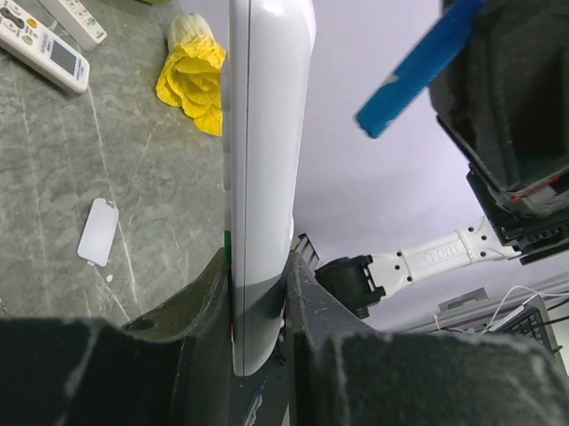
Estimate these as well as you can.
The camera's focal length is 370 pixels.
The remote control at pixel column 266, row 128 is how far from the camera? 8.4 cm
Point column 441, row 166 is how far from the camera? 74.4 cm
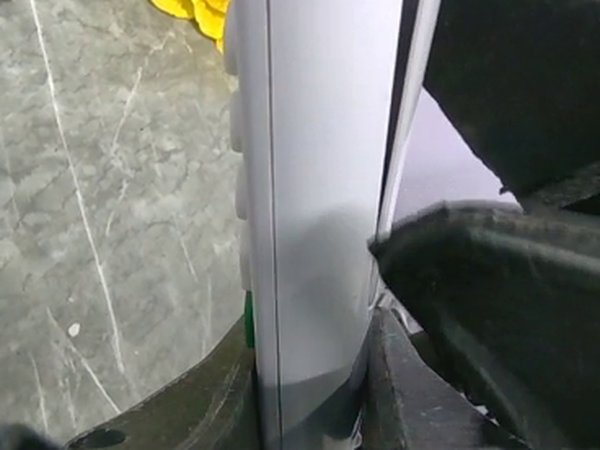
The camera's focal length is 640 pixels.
Point column 375, row 44 is how far from the camera? 7.4 cm
The slim white remote control at pixel column 320, row 144 is how far from the camera? 7.9 cm
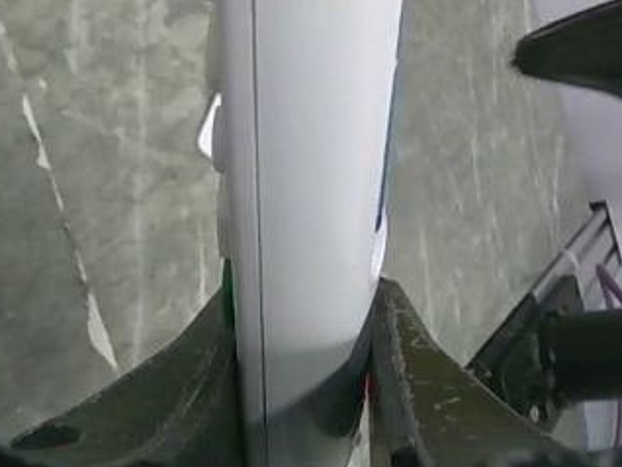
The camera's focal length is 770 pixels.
Point column 325, row 340 is how far from the camera? 10.9 cm
Point column 227, row 159 is how far from the camera? 9.2 cm
